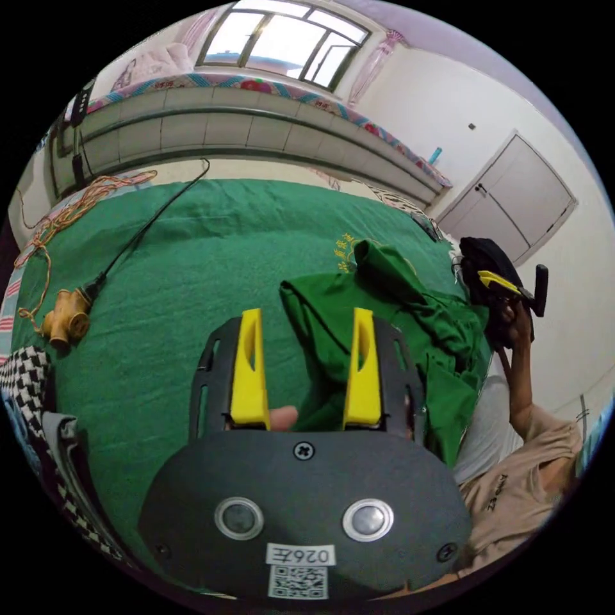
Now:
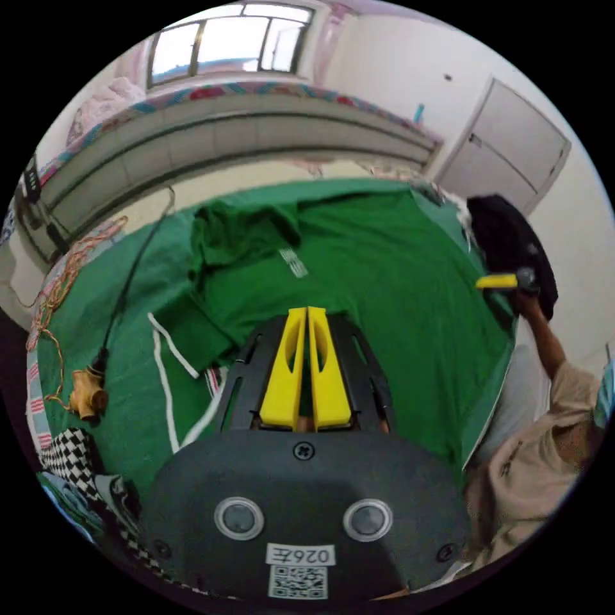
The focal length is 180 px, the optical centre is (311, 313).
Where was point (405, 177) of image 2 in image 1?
[410, 211]
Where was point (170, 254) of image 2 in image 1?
[198, 210]
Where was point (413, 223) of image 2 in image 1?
[409, 248]
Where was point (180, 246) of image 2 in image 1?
[210, 206]
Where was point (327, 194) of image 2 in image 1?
[343, 205]
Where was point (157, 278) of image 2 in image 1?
[179, 227]
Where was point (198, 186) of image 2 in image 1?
[230, 166]
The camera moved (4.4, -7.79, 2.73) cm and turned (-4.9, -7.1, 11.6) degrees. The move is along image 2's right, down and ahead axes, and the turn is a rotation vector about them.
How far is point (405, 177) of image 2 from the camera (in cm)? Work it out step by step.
Same point in image 1: (410, 211)
Lens distortion: too large to triangulate
Depth ≈ 80.7 cm
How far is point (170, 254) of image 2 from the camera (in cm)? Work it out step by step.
Same point in image 1: (198, 210)
Lens distortion: too large to triangulate
Depth ≈ 30.2 cm
